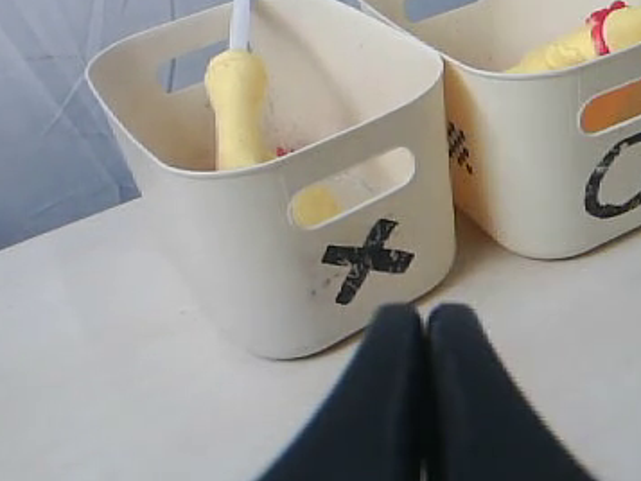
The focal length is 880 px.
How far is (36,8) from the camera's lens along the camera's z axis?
0.785m

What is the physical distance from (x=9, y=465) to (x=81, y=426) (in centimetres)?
4.0

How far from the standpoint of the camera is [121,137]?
0.556 m

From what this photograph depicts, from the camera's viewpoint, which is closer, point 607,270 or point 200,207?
point 200,207

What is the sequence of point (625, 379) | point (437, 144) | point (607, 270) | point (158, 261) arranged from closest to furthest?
point (625, 379) → point (437, 144) → point (607, 270) → point (158, 261)

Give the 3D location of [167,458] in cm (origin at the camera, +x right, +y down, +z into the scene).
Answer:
(-8.1, 11.6, 51.2)

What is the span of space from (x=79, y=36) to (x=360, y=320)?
1.396 ft

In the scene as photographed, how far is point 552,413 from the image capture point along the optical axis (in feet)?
1.566

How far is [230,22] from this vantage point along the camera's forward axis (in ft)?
2.104

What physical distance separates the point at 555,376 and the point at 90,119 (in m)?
0.536

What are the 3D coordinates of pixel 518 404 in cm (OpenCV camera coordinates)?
(2.0, 1.7, 9.1)

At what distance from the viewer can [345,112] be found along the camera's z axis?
68.1 cm

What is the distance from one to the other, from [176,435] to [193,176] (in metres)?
0.152

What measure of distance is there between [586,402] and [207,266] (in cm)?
22.6

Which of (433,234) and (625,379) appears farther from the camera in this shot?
(433,234)

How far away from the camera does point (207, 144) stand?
70.0 cm

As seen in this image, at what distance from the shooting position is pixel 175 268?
2.143ft

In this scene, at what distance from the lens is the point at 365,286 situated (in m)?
0.534

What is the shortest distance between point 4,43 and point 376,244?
0.446 m

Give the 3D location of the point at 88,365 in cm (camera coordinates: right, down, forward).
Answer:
(-14.3, 7.6, 59.0)

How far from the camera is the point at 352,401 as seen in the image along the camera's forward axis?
0.092 metres

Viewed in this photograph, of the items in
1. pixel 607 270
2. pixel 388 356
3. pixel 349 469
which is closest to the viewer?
pixel 349 469

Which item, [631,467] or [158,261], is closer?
[631,467]
